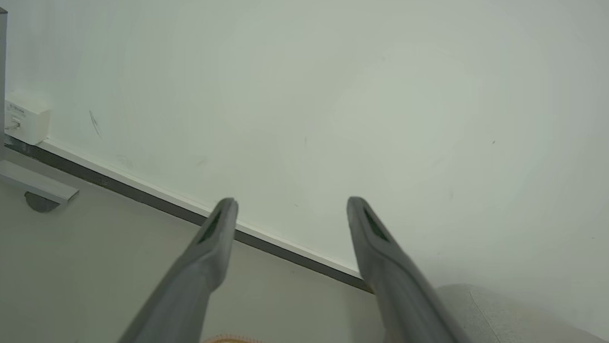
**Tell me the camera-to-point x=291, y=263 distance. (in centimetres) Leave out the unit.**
82.8

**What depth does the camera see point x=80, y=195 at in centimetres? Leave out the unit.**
62.5

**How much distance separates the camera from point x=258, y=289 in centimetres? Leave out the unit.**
69.2

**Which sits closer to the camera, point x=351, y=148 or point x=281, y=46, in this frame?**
point x=281, y=46

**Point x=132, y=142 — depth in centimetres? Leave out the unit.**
63.3

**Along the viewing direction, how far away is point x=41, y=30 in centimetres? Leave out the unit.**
50.9

